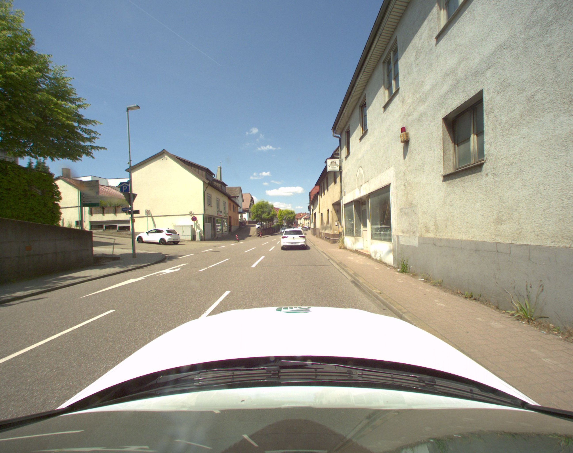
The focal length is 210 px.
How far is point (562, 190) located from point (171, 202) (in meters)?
28.6

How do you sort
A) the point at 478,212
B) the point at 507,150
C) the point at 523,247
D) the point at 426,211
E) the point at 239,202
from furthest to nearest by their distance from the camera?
the point at 239,202 > the point at 426,211 > the point at 478,212 > the point at 507,150 > the point at 523,247

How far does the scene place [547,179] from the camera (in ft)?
8.69

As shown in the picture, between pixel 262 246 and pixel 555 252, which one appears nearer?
pixel 555 252

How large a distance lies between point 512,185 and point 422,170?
222 cm

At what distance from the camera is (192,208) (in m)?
25.1

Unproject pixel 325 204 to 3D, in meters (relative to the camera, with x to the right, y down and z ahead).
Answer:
(3.21, -1.91, 19.82)

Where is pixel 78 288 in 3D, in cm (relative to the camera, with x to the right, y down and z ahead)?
(-603, 178, 610)

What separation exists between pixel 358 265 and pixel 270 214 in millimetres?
38042

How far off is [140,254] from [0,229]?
6.85m

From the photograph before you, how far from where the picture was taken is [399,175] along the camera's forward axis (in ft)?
20.2

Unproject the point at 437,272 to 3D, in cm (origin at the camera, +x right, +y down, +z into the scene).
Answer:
(316, 101, 461)

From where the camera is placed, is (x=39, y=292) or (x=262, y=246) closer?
(x=39, y=292)

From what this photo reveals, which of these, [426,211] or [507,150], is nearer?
[507,150]

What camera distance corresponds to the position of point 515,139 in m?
3.02

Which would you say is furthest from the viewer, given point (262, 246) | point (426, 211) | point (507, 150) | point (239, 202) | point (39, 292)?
point (239, 202)

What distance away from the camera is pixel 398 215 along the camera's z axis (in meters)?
6.35

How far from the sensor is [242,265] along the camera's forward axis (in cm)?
861

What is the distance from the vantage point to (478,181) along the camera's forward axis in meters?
3.63

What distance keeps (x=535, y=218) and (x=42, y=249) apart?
1289 centimetres

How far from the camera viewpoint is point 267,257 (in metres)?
10.8

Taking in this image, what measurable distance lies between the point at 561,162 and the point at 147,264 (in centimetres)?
1271

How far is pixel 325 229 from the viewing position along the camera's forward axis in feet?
65.2
